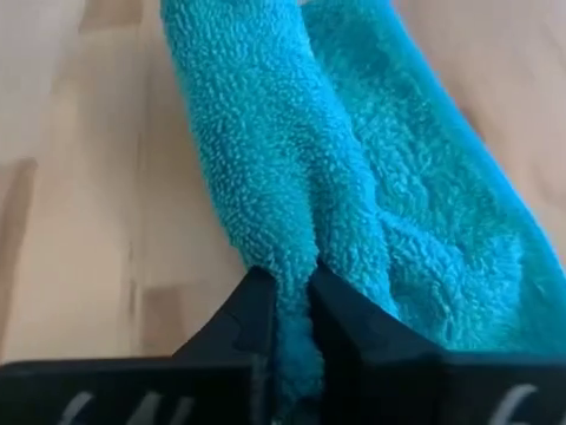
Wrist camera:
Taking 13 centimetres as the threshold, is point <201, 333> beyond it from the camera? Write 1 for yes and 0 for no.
0
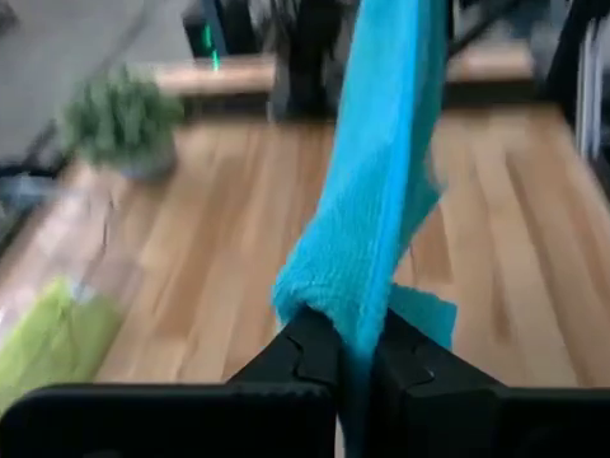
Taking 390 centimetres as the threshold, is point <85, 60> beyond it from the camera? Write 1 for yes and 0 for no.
0
